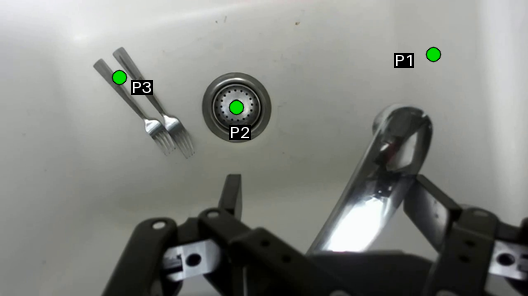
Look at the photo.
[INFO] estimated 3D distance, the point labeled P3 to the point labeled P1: 464 mm
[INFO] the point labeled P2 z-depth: 502 mm
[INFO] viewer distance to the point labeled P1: 394 mm
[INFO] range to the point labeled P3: 491 mm
